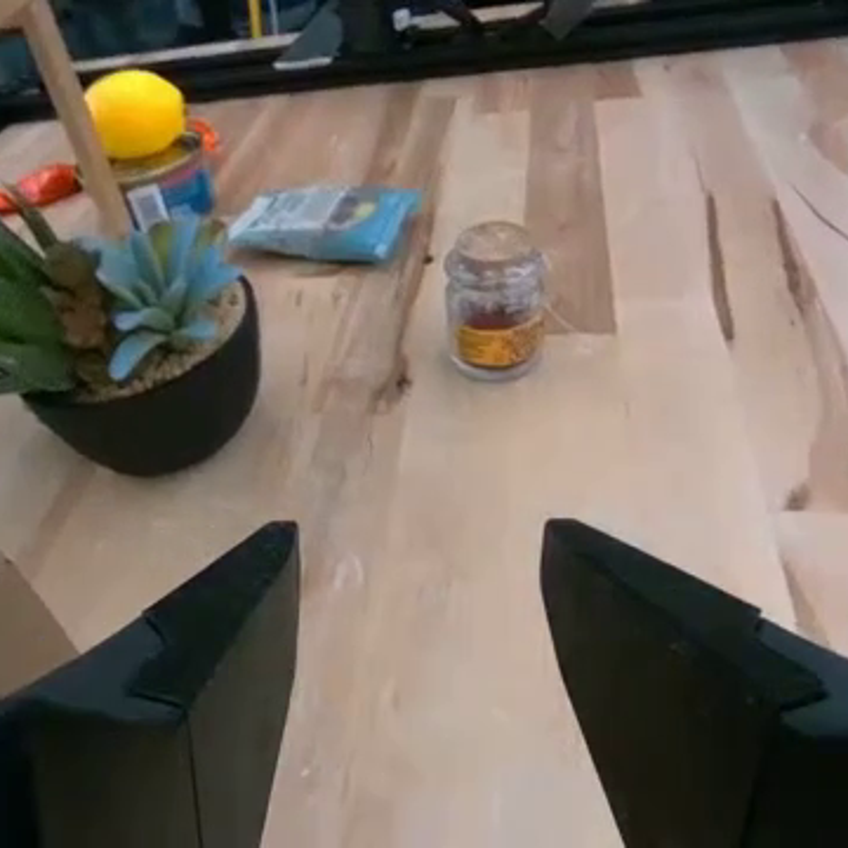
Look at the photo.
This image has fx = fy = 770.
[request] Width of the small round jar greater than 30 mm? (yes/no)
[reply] yes
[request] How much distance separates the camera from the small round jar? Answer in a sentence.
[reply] The camera sees the small round jar at a depth of 309 mm.
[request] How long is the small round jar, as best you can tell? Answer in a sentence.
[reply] The estimate for the length of the small round jar is 66 mm.
